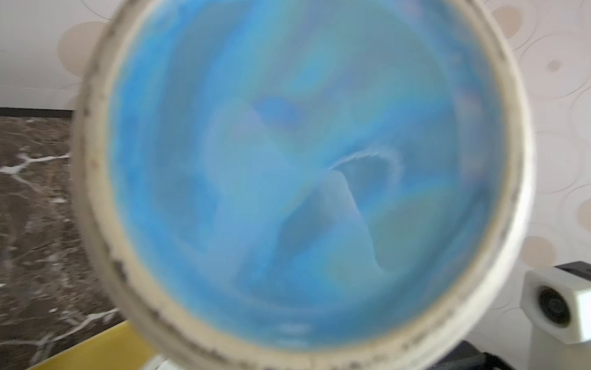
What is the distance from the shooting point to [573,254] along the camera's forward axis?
532 millimetres

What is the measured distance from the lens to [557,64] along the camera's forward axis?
49.8 centimetres

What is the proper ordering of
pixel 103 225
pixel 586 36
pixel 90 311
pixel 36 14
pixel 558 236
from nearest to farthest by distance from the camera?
pixel 103 225, pixel 90 311, pixel 36 14, pixel 586 36, pixel 558 236

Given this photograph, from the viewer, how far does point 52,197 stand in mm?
419

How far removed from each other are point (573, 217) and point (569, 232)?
28 mm

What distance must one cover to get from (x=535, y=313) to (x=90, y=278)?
455 millimetres

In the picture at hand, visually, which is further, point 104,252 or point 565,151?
point 565,151

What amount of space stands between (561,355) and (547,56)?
1.748 ft

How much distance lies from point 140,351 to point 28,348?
349 millimetres

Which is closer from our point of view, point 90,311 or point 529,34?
point 90,311

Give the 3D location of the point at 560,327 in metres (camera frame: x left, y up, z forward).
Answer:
(-0.152, -0.076, 0.172)

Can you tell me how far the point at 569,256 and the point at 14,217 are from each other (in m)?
0.859

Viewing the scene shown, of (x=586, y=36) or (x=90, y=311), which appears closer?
(x=90, y=311)

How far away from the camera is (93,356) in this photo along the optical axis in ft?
1.125

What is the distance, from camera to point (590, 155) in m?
0.493

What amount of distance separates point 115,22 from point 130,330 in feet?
1.333

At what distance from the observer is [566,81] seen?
0.495 meters

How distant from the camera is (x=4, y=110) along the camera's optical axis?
0.458 meters

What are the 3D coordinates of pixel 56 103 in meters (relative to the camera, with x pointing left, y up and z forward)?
(0.408, 0.132, 0.517)

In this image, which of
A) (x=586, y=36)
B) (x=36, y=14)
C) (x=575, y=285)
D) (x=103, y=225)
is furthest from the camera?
(x=586, y=36)

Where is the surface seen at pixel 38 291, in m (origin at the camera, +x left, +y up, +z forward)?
(0.288, -0.110, 0.353)

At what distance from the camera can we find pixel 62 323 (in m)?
0.350

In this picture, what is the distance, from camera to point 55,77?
489 millimetres
